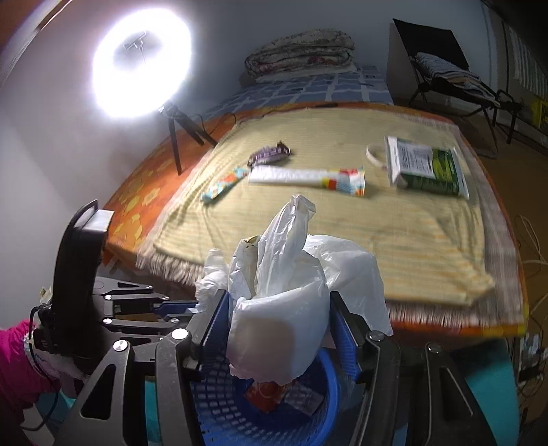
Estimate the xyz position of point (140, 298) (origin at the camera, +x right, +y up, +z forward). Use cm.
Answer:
(-13.2, -5.8, 16.9)

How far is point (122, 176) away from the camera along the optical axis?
27.77 inches

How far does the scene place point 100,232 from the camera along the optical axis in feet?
0.288

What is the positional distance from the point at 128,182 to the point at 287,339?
2.891 feet

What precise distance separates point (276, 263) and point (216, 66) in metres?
1.526

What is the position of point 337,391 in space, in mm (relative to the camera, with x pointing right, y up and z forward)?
(71, -175, 188)

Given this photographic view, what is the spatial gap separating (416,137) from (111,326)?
56.3 centimetres

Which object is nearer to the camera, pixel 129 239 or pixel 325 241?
pixel 325 241

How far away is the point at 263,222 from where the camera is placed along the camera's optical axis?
30.1 cm

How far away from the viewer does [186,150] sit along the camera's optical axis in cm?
61.7

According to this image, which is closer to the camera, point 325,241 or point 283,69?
point 325,241

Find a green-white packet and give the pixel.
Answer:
[425,166]

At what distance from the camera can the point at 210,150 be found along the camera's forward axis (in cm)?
51.3

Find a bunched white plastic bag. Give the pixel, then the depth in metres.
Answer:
(284, 285), 0.102 metres

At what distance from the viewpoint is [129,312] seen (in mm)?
158

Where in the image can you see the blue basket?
(319, 415)

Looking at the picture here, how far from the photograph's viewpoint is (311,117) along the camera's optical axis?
0.466 m

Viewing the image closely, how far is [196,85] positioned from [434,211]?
4.323 ft

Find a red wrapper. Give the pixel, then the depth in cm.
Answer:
(264, 391), 39.1 cm

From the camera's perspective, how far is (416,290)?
186 mm

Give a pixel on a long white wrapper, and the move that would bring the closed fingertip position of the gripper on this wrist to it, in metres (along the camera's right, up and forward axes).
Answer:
(308,177), offset (0.050, 0.132, 0.185)

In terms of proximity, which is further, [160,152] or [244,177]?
[160,152]

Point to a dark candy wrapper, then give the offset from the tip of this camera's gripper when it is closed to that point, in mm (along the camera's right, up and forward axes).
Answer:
(269, 154), offset (-13, 195, 249)
